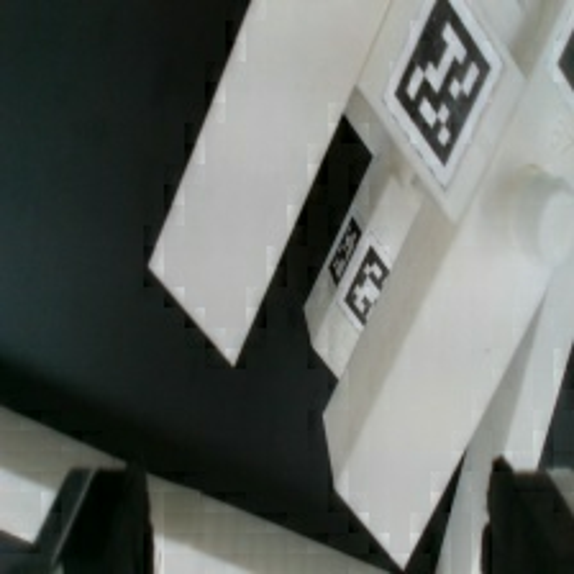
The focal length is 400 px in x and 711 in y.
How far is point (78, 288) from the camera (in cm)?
22.3
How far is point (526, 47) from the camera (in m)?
0.122
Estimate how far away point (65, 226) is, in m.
0.217
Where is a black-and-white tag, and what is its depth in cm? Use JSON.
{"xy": [444, 75], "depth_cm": 11.7}
